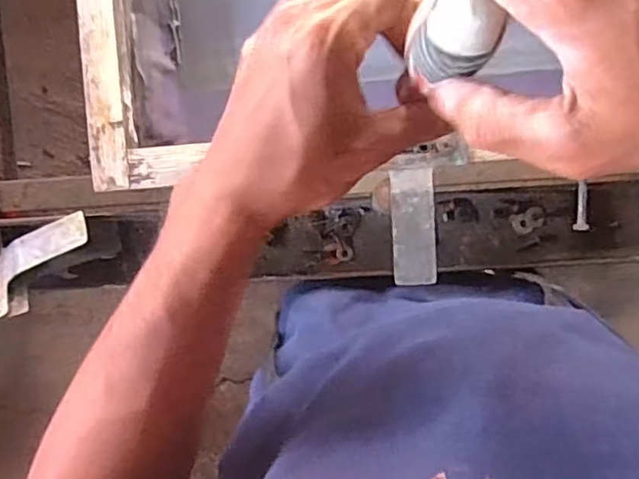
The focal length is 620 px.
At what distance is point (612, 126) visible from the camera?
0.200 meters

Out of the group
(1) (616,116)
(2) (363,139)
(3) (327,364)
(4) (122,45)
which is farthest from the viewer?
(4) (122,45)

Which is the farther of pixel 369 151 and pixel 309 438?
pixel 309 438

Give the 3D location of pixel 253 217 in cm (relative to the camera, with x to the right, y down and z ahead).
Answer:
(-3.0, -1.0, 27.9)

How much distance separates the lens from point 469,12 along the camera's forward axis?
8.25 inches

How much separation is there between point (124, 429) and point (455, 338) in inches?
7.27

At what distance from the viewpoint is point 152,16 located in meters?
0.501

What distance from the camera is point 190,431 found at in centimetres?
32.3

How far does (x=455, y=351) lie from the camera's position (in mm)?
338

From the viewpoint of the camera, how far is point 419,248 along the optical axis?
0.459 meters

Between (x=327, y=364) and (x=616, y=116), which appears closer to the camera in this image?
(x=616, y=116)

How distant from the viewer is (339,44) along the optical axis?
0.251 meters

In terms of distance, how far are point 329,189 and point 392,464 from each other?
0.417ft

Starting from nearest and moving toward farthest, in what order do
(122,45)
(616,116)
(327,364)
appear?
(616,116), (327,364), (122,45)

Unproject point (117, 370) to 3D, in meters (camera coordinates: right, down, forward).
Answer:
(-0.098, 0.063, 0.293)

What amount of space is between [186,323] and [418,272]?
21.9 centimetres

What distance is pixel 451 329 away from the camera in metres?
0.364

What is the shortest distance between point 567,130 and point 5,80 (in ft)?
4.267

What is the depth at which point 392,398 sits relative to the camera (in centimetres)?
32.1

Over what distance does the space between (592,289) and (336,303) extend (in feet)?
3.283

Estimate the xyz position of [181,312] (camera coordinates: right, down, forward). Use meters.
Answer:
(-0.065, 0.034, 0.285)

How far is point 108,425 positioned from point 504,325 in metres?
0.222

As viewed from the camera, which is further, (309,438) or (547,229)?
(547,229)
